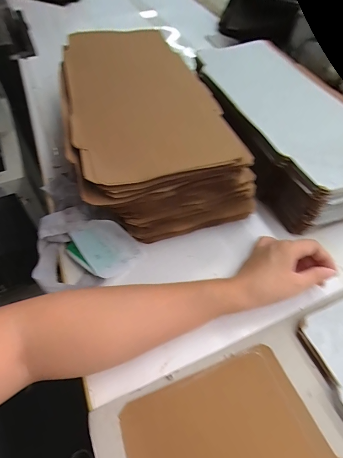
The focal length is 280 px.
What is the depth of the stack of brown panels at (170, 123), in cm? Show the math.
Edges: (154, 29), (154, 242)
True size ≈ 33.5 cm
Size in the image = 242 − 29 = 213 px
Depth = focal length × true size ÷ size in the image = 280 × 33.5 ÷ 213 = 44.0 cm
